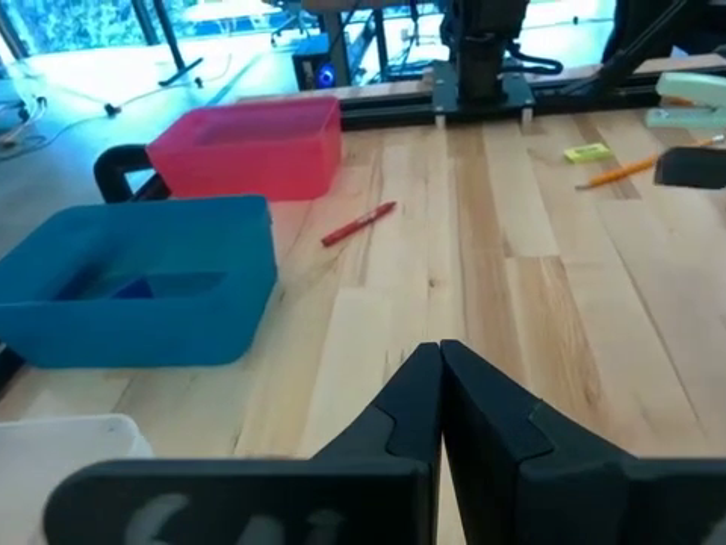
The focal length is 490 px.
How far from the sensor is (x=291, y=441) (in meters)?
0.281

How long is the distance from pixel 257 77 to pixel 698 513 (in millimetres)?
3734

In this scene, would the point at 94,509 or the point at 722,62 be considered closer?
the point at 94,509

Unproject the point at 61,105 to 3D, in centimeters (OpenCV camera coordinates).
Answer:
(-213.4, -118.4, 358.2)

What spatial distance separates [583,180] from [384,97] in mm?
313

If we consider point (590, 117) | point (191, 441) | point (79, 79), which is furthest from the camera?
point (79, 79)

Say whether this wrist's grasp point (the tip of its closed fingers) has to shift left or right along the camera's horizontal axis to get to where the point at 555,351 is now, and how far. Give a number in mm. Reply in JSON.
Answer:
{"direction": "right", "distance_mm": 106}

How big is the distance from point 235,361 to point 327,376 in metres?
0.069

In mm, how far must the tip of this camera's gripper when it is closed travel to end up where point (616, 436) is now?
199

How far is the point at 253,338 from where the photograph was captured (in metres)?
0.353

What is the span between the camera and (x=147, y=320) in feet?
1.021

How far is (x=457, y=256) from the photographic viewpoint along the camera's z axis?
0.397 metres

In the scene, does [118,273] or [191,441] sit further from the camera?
[118,273]

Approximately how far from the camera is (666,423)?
0.253m

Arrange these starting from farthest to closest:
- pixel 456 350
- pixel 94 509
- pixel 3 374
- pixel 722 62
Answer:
pixel 722 62, pixel 3 374, pixel 456 350, pixel 94 509

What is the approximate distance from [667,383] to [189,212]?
359 millimetres

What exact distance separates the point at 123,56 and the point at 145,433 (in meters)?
4.531

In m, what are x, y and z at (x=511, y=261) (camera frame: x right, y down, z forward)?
(0.118, -0.009, 0.383)

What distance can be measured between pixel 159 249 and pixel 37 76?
174.37 inches

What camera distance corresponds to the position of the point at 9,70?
3740 mm

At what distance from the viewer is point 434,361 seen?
0.092 m

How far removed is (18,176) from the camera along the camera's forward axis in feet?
9.170

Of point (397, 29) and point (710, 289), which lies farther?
point (397, 29)

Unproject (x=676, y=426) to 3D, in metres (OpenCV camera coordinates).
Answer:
(0.168, 0.082, 0.251)

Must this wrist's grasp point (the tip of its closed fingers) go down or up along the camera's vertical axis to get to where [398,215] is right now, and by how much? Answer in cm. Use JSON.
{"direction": "up", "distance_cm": 7.3}

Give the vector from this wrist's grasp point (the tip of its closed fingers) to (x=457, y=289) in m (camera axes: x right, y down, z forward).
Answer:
(0.055, -0.007, 0.257)

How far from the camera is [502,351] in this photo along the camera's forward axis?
31.0 centimetres
